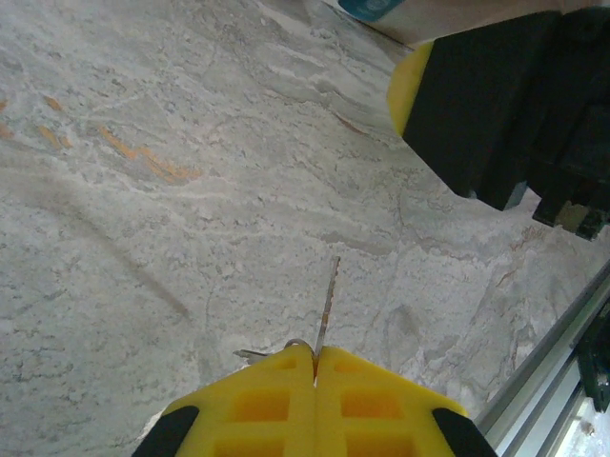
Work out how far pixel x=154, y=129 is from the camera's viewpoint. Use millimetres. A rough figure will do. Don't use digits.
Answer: one hundred twenty millimetres
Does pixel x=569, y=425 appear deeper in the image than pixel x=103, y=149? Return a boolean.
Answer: true
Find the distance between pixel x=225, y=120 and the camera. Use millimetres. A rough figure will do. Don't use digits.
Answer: one hundred thirty-seven millimetres
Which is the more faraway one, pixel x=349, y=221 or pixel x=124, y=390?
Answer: pixel x=349, y=221
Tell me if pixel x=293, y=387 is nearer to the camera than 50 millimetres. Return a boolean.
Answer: false
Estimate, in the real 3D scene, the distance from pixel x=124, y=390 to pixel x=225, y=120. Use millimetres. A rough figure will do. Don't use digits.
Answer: ninety-four millimetres
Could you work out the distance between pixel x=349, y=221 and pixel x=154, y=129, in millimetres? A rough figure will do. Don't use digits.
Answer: ninety-one millimetres
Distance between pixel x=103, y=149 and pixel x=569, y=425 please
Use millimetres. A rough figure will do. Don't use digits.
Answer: four hundred three millimetres
